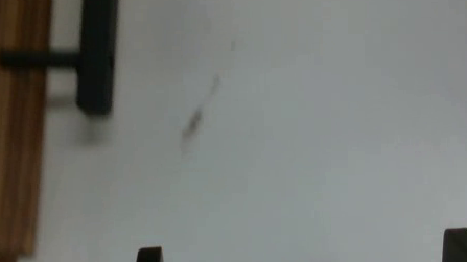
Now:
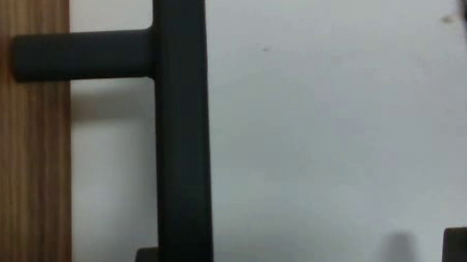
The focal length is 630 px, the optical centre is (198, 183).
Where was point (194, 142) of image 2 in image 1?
out of view
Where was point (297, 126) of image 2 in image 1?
out of view
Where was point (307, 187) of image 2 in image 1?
out of view
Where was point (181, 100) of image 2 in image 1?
out of view
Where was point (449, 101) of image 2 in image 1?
out of view
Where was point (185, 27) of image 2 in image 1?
out of view
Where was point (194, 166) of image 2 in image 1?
out of view
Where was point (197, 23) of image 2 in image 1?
out of view
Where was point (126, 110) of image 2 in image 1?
out of view
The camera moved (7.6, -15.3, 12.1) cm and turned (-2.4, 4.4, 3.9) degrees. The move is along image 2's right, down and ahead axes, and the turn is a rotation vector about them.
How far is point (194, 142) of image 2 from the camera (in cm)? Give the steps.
Match in image 1: out of view, so can't triangulate
Depth by eye ≈ 15.9 cm
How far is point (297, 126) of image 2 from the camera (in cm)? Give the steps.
Match in image 1: out of view, so can't triangulate
Depth by eye ≈ 23.3 cm
